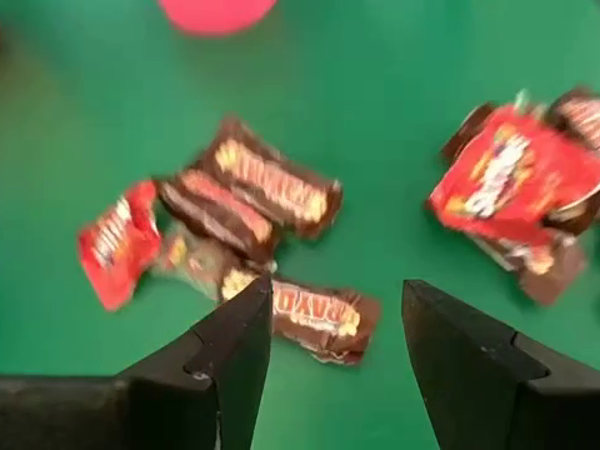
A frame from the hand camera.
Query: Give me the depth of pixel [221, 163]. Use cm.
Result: 26.2 centimeters.
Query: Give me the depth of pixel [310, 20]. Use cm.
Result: 35.6 centimeters.
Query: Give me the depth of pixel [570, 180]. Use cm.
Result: 22.4 centimeters.
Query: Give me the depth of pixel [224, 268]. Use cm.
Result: 24.3 centimeters.
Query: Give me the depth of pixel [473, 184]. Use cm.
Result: 23.1 centimeters.
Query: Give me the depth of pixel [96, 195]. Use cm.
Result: 29.4 centimeters.
